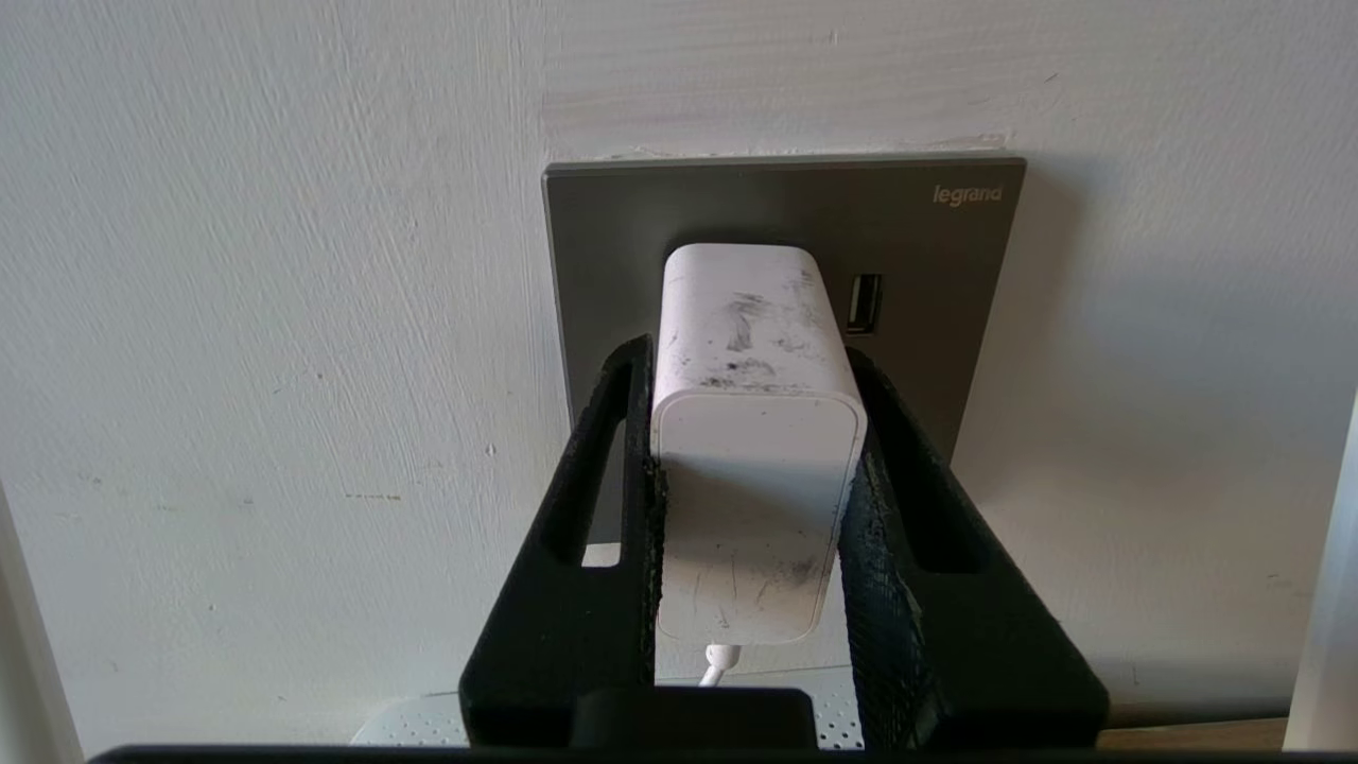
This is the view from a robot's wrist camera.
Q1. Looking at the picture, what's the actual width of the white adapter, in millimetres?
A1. 30 mm

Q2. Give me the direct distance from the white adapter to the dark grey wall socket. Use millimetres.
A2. 50 mm

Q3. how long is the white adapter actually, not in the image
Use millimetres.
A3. 70 mm

